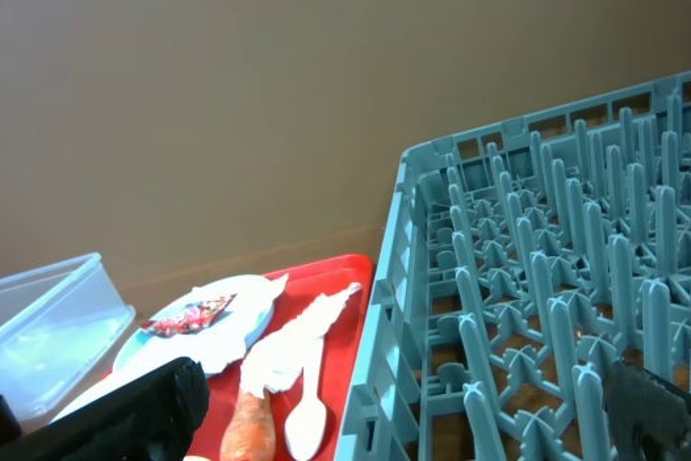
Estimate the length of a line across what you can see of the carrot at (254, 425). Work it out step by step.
True size ≈ 3.1 cm
Endpoints: (229, 425), (273, 425)
Apparent size = 273 - 229 = 44 px
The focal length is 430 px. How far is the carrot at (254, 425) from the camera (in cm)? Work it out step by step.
Depth = focal length * true size / apparent size = 430 * 3.1 / 44 = 30.3 cm
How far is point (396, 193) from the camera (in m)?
0.449
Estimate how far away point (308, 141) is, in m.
0.587
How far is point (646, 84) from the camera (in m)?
0.508
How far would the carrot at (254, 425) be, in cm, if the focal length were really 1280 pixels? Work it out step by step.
Depth = focal length * true size / apparent size = 1280 * 3.1 / 44 = 90.2 cm
